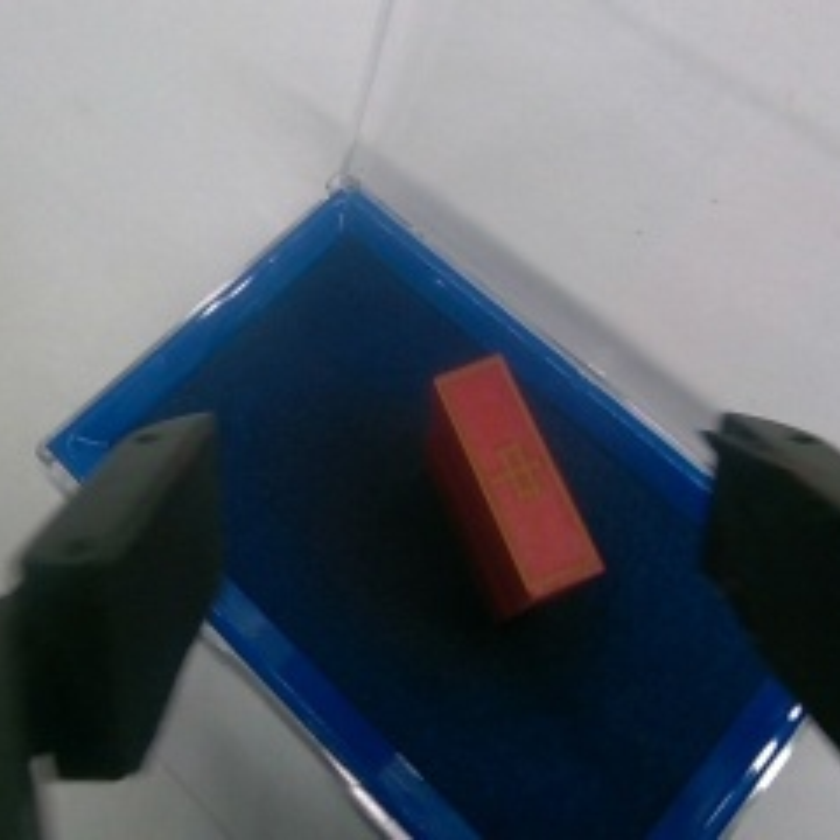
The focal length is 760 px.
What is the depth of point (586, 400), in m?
0.146
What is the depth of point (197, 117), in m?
0.191
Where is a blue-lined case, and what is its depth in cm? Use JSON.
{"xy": [183, 393], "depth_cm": 15.0}
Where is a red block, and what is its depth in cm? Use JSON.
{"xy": [519, 484], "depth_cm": 9.9}
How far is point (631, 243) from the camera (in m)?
0.177
